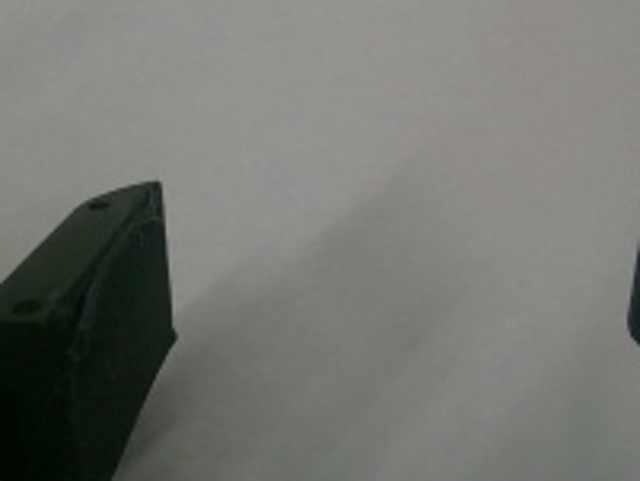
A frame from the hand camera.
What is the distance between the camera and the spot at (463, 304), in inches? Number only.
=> 5.6
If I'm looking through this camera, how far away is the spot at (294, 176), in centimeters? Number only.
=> 14.6
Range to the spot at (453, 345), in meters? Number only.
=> 0.139
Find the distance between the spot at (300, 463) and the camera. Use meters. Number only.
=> 0.123
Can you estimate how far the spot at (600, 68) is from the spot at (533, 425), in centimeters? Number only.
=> 10.0
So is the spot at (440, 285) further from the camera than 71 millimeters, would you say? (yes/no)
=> Yes
